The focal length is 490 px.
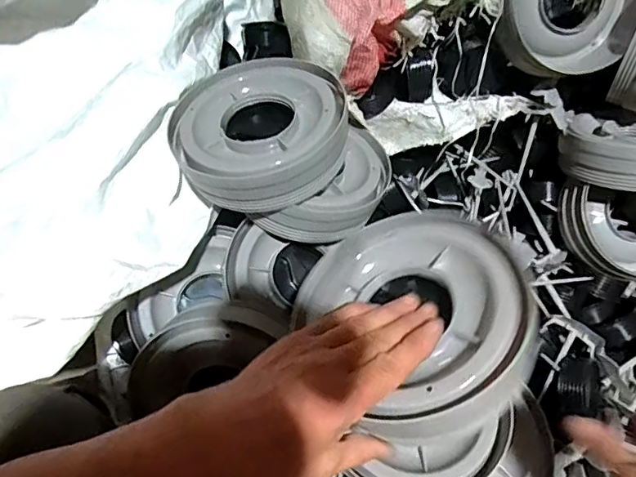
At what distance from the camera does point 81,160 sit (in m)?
0.453

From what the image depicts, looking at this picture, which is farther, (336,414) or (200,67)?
(200,67)

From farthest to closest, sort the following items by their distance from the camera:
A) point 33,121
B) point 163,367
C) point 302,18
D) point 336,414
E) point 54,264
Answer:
point 33,121
point 302,18
point 54,264
point 163,367
point 336,414

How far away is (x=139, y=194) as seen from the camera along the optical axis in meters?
0.479

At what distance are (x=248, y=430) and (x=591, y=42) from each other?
551mm

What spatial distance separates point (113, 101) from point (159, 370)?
24.8 cm

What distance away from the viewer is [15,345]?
1.361ft

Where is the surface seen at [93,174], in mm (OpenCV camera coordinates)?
(-208, -59, 456)

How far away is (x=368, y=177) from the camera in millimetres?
487

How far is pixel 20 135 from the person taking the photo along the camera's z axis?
0.593 m

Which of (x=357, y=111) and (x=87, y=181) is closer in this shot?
(x=87, y=181)

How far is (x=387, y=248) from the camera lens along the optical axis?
0.368 meters

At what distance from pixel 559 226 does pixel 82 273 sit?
0.538 metres

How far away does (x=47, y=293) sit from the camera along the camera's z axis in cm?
45.5

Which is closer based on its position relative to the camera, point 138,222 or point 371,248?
point 371,248

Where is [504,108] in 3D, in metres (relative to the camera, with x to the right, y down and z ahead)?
(0.212, -0.148, 0.560)

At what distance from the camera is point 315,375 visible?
282mm

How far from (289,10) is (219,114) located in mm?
168

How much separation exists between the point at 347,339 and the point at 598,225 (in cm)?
44.1

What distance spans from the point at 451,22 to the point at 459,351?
1.183ft

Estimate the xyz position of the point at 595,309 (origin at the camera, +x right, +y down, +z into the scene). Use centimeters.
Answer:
(32.8, 8.4, 58.3)

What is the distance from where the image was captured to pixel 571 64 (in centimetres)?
53.8

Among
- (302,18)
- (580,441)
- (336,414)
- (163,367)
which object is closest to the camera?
(336,414)
